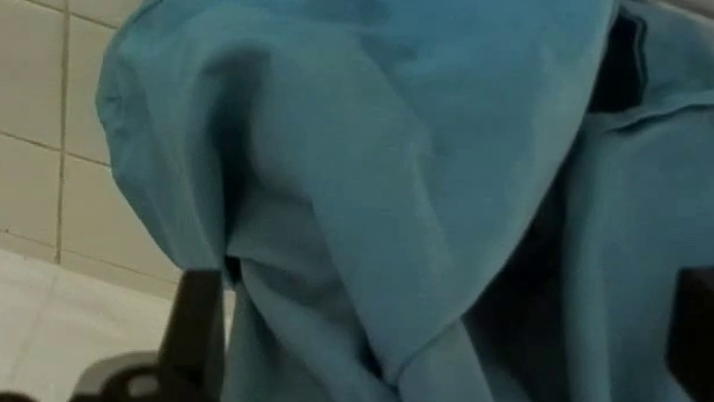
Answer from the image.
I'm wondering how far the blue cloth located at column 370, row 96 is from the point at column 427, row 100.
Answer:
2.1cm
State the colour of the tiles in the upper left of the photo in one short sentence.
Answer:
The tiles are cream or off-white.
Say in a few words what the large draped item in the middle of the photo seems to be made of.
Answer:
Woven fabric
The point at column 222, row 7: more than 17cm from the lens or not? Answer yes or no.
Answer:
Yes
In this picture, how far from the camera is the blue cloth located at column 370, row 96?
Answer:
23.3cm
How far into the scene is the point at column 214, row 107, counting from the camera?
Answer:
24.4cm
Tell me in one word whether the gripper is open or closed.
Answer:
Open
